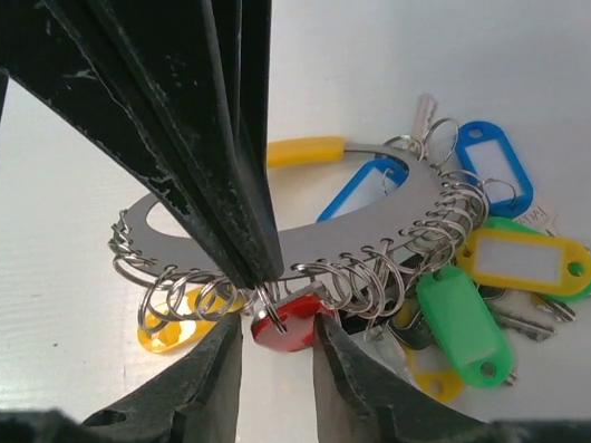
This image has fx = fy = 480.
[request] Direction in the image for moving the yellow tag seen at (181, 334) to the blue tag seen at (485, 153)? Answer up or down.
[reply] Up.
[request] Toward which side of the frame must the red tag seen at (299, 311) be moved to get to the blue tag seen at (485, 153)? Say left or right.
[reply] Right.
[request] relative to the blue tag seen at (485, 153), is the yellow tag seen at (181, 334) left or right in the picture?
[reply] Left.
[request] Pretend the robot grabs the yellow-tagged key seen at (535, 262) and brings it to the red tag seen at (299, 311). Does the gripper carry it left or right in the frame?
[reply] Left.
